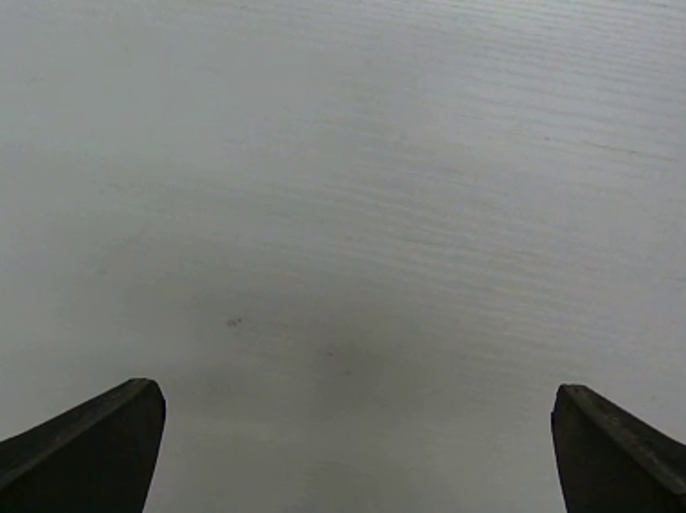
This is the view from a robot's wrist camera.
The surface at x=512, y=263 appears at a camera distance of 0.259 m.
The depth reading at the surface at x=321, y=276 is 0.265 m.
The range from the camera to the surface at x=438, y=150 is 0.253 m.
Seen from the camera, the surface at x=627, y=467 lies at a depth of 0.099 m.
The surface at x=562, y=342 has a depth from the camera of 0.264 m.
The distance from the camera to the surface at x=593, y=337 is 0.263 m.
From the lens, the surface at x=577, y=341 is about 0.263 m away.
